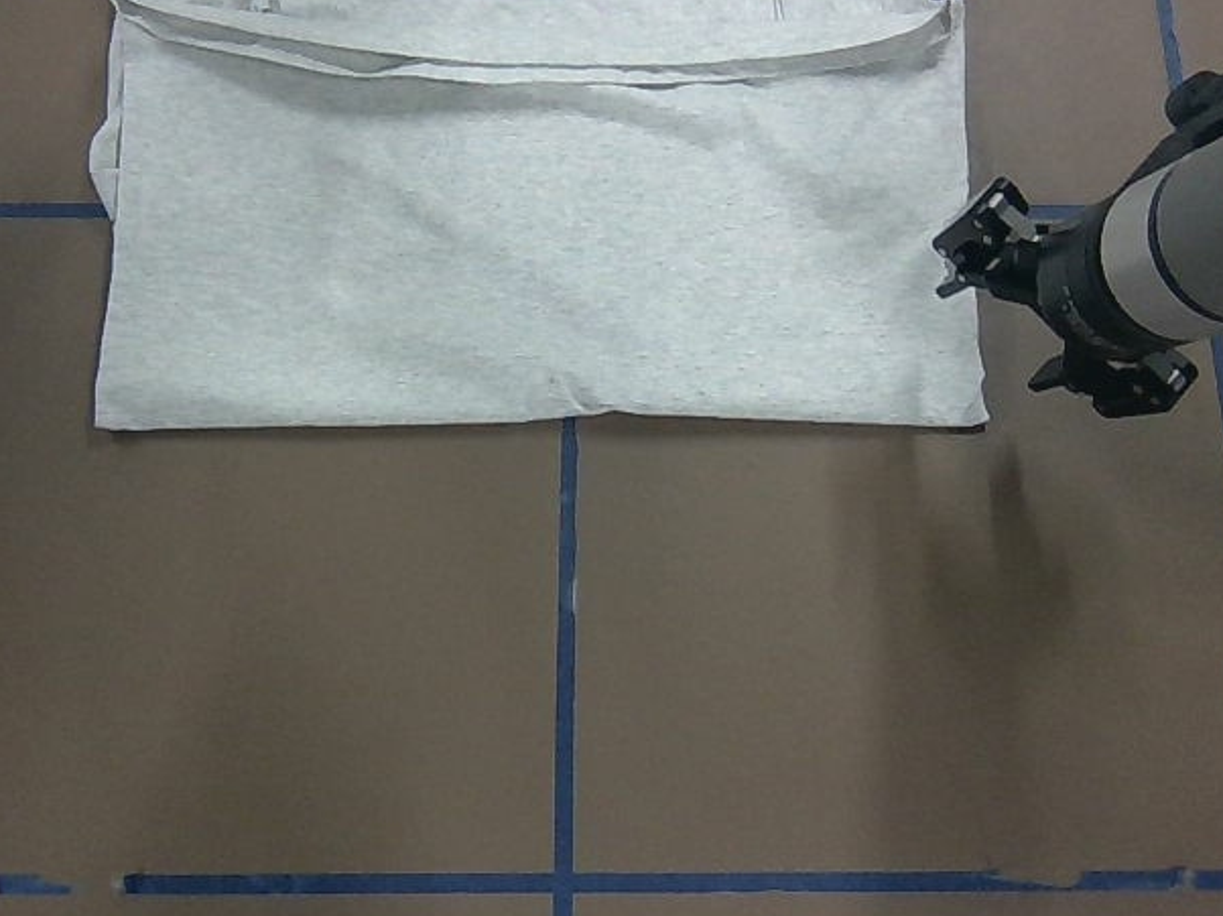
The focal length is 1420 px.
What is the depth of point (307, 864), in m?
0.760
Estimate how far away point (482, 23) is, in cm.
93.1
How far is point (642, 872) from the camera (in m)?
0.761
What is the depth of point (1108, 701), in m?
0.793
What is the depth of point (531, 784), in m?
0.776
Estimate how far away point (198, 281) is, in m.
0.865
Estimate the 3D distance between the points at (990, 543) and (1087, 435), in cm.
9.4
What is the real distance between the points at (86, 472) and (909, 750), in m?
0.498
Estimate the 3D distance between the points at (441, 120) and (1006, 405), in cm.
39.7
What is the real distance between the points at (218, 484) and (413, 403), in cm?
12.3
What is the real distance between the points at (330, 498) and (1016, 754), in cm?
41.5
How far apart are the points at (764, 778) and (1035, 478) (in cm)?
24.0
